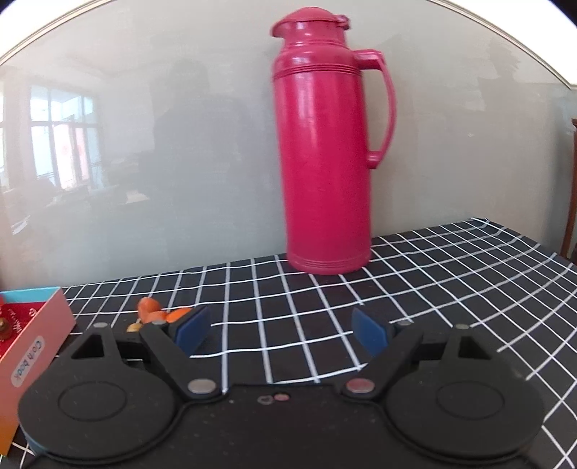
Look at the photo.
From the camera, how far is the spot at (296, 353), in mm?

237

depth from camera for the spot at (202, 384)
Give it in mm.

57

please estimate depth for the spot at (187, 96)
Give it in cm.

36.3

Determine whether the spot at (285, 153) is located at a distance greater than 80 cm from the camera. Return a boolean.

False

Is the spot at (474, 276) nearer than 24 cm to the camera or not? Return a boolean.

False

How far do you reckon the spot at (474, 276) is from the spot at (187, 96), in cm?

51.3

